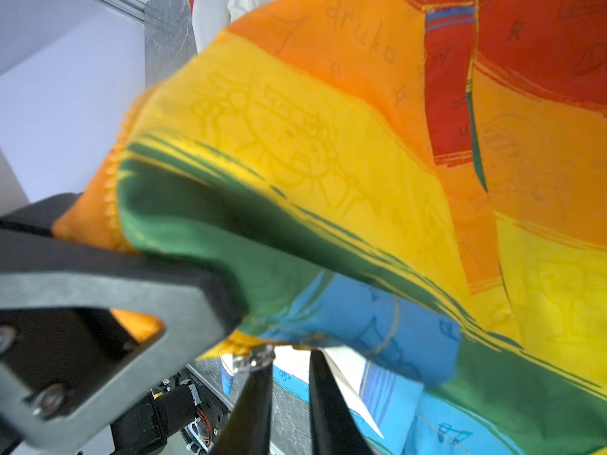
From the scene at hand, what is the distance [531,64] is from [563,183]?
55 mm

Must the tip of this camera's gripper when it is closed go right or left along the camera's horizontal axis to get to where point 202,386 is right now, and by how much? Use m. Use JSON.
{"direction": "left", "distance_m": 0.178}

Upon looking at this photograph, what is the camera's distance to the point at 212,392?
0.445m

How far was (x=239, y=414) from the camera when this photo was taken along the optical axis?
64 mm

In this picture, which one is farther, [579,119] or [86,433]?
[579,119]

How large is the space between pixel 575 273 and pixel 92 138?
0.762m

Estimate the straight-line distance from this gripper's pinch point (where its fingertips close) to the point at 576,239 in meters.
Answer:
0.141

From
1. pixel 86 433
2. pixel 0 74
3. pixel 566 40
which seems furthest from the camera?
pixel 0 74

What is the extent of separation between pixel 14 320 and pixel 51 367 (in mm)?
16

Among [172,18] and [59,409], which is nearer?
[59,409]

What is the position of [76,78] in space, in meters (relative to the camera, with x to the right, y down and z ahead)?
(-0.490, -0.301, 0.511)

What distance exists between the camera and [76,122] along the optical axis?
20.48 inches

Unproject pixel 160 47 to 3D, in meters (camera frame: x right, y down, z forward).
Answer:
(-0.307, -0.360, 0.516)

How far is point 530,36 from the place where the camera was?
122 mm

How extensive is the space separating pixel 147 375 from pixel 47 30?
74.9 centimetres

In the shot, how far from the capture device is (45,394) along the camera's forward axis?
0.065 metres

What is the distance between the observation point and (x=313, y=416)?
73mm

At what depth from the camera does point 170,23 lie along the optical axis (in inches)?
18.99

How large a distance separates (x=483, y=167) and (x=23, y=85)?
75.4 centimetres

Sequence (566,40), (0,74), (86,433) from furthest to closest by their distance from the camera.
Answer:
(0,74) → (566,40) → (86,433)

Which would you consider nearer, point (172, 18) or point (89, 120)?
point (172, 18)

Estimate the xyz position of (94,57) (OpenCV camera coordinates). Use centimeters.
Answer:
(-46.4, -35.2, 52.7)

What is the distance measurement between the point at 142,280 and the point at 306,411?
1.061 ft

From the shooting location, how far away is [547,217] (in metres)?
0.127

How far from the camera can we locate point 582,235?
0.124 m

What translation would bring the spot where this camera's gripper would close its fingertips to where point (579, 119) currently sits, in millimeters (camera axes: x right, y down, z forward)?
(133, -94, 28)

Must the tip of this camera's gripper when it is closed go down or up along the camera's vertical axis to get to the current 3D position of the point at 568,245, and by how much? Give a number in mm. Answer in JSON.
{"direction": "up", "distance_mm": 40}
